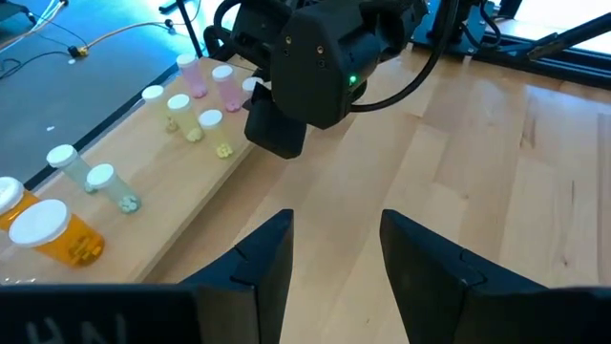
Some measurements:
fingertips—the white cap at x=39, y=225 distance? (Unit: inches) Answer: Around 11.6 inches, I'd say.
Is the orange medicine bottle at x=17, y=199 right of the gripper or left of it? Answer: I'm going with left.
